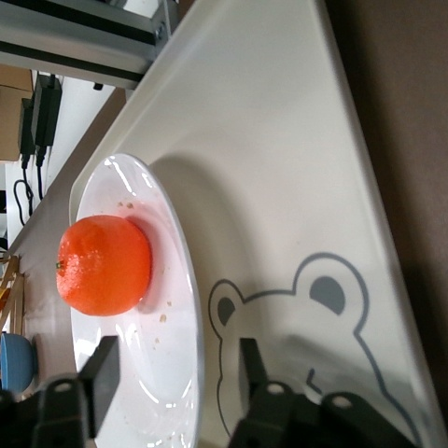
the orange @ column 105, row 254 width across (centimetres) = 7
